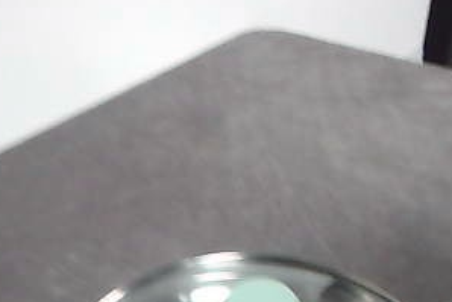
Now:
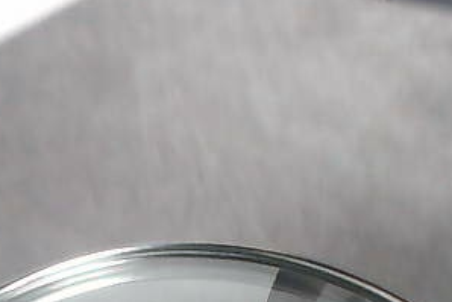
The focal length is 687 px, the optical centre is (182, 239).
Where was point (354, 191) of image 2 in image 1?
[407, 219]
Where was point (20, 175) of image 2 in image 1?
[133, 195]
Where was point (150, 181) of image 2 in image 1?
[237, 204]
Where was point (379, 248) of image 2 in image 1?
[426, 263]
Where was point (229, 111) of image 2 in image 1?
[305, 154]
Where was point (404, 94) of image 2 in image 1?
out of view
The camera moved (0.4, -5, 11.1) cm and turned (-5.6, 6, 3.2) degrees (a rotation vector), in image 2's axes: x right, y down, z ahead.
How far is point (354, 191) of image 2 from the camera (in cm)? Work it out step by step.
In image 1: (407, 219)
Lens distortion: small
Corrected for the turn = (407, 219) rotated by (5.6, -6, -3.2) degrees = (328, 143)
Parallax in y = 143 - 191 = -48 px
Pixels from centre = 143 - 239 = -96 px
Depth = (focal length × move down - pixels from centre × move ahead) / parallax = (687 × (-5) - (-96) × 11.1) / (-48) = (-3435 - (-1065.6)) / (-48) = -2369.4 / (-48) = 49.4 cm
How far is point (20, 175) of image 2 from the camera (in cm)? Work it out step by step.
In image 1: (133, 195)
Lens distortion: small
Corrected for the turn = (133, 195) rotated by (5.6, -6, -3.2) degrees = (55, 131)
Parallax in y = 131 - 175 = -44 px
Pixels from centre = 131 - 239 = -108 px
Depth = (focal length × move down - pixels from centre × move ahead) / parallax = (687 × (-5) - (-108) × 11.1) / (-44) = (-3435 - (-1198.8)) / (-44) = -2236.2 / (-44) = 50.8 cm
